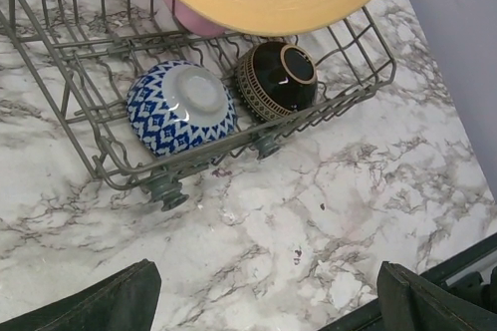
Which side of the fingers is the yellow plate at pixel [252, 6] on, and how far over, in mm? left by 15
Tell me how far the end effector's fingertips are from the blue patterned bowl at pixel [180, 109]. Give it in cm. 27.3
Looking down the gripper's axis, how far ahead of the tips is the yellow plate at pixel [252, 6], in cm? 19.2
